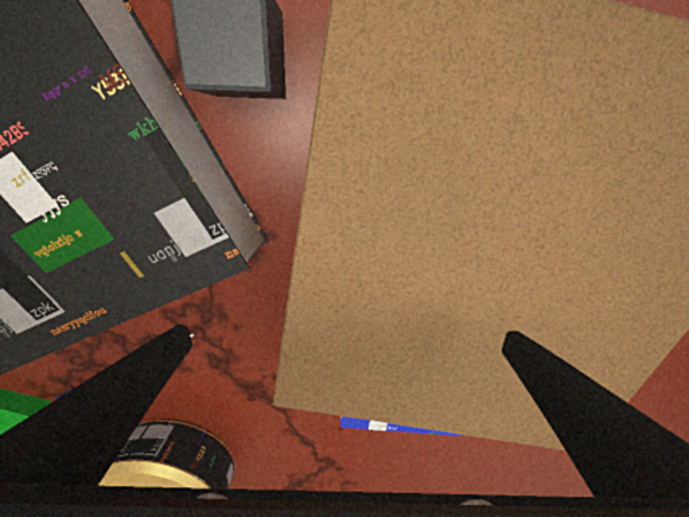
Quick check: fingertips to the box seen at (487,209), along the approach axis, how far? around 1.7 centimeters
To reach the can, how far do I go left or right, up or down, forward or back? left: 10.7 centimeters, down: 12.4 centimeters, forward: 3.5 centimeters
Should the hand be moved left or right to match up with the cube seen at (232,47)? left
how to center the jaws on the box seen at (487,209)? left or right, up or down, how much right: 4.4 centimeters, up: 3.8 centimeters
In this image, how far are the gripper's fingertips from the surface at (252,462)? around 19.5 centimeters
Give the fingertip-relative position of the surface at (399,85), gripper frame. right: 1.4 centimeters, up: 7.2 centimeters, forward: 1.8 centimeters
